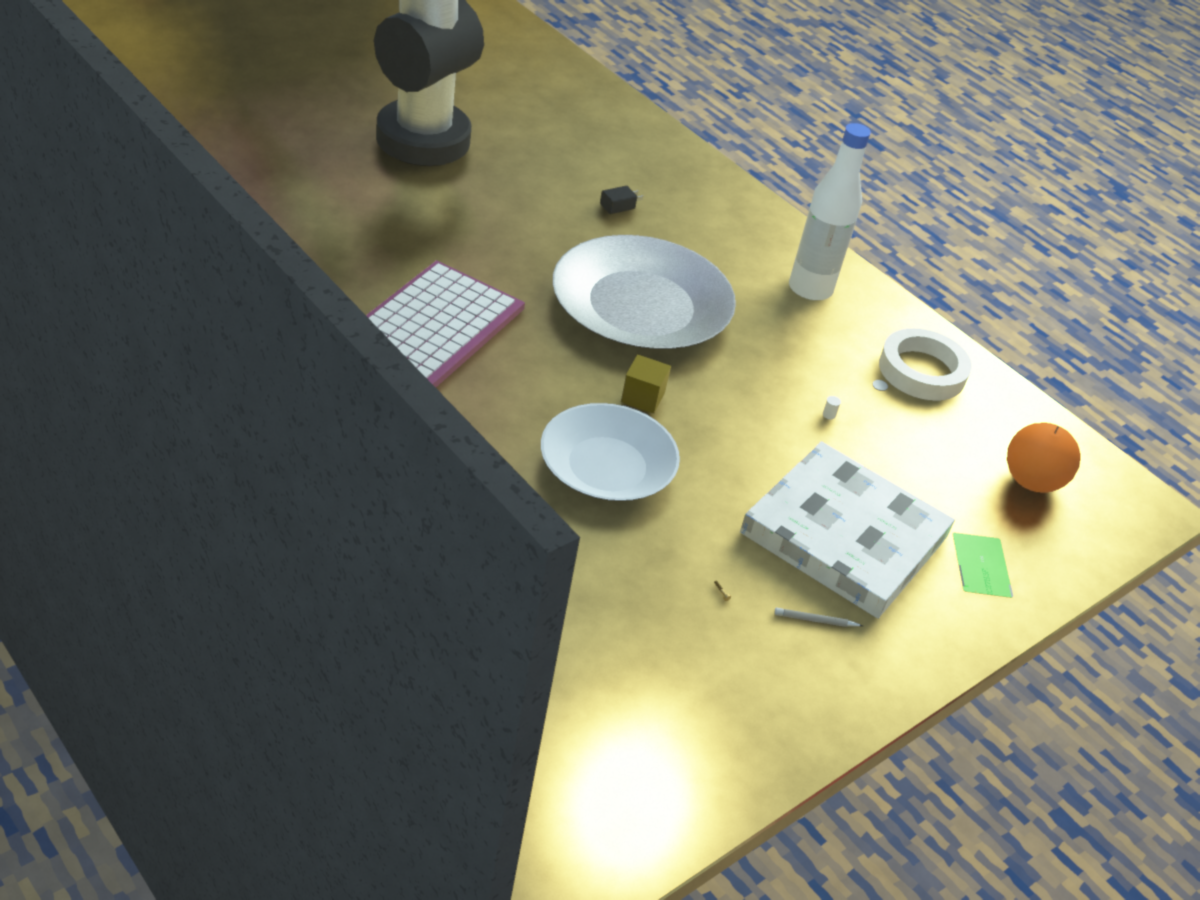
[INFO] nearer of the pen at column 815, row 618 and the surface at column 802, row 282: The pen at column 815, row 618
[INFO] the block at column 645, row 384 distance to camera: 159 centimeters
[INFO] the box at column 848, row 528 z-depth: 148 centimeters
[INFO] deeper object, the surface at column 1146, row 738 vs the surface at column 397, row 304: The surface at column 1146, row 738
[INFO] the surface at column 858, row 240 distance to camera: 321 centimeters
